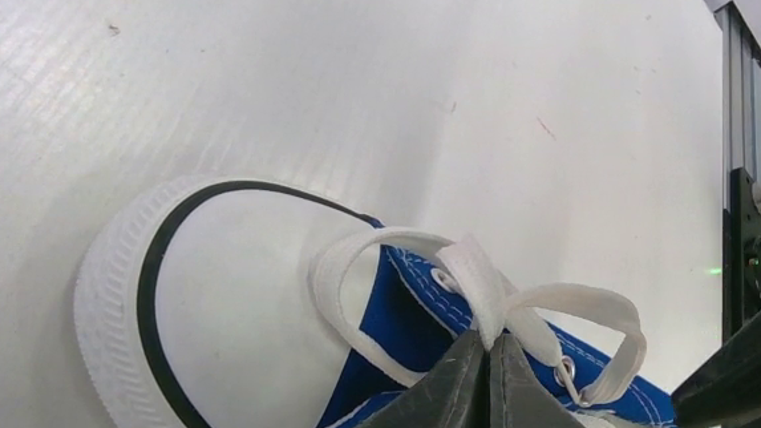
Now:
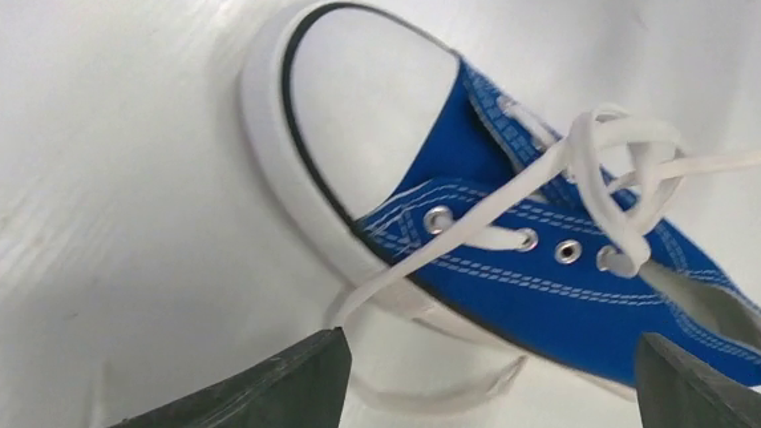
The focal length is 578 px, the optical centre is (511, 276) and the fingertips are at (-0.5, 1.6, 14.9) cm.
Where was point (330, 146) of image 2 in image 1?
[219, 394]
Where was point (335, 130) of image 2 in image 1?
[225, 371]
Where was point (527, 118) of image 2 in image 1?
[470, 291]
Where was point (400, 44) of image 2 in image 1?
[307, 228]
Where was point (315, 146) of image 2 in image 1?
[198, 398]
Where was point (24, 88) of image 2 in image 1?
out of view
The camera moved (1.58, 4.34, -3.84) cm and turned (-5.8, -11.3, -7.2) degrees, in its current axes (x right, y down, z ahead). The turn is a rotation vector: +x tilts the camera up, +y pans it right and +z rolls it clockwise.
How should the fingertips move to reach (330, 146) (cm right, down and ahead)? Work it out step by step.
In image 1: (219, 394)
Lens distortion: small
Corrected for the turn = (219, 394) rotated by (5.8, 11.3, 7.2) degrees = (345, 300)
Shift in y = 300 - 146 = 154 px
Pixels from centre = 300 - 276 = 24 px
Depth = (focal length × move down - pixels from centre × move ahead) / shift = (578 × 4.34 - 24 × (-3.84)) / 154 = (2508.52 - (-92.16)) / 154 = 2600.68 / 154 = 16.9 cm
Right of the camera = (x - centre x) × depth / focal length = (330 - 511) × 16.9 / 578 = -5.3 cm
Down from the camera = (y - centre y) × depth / focal length = (146 - 276) × 16.9 / 578 = -3.8 cm
From the fingertips = (right, down, depth) - fingertips = (-5.3, -3.8, 16.9) - (-0.5, 1.6, 14.9) = (-4.8, -5.4, 2.0) cm
Is that point where the fingertips would close? no
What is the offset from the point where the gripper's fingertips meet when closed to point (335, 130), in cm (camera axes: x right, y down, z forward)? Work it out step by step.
In image 1: (225, 371)
Lens distortion: small
Corrected for the turn = (225, 371) rotated by (5.8, 11.3, 7.2) degrees = (352, 280)
Shift in y = 280 - 130 = 150 px
Pixels from centre = 280 - 276 = 4 px
Depth = (focal length × move down - pixels from centre × move ahead) / shift = (578 × 4.34 - 4 × (-3.84)) / 150 = (2508.52 - (-15.36)) / 150 = 2523.88 / 150 = 16.8 cm
Right of the camera = (x - centre x) × depth / focal length = (335 - 511) × 16.8 / 578 = -5.1 cm
Down from the camera = (y - centre y) × depth / focal length = (130 - 276) × 16.8 / 578 = -4.2 cm
From the fingertips = (right, down, depth) - fingertips = (-5.1, -4.2, 16.8) - (-0.5, 1.6, 14.9) = (-4.6, -5.8, 1.9) cm
Is that point where the fingertips would close? no
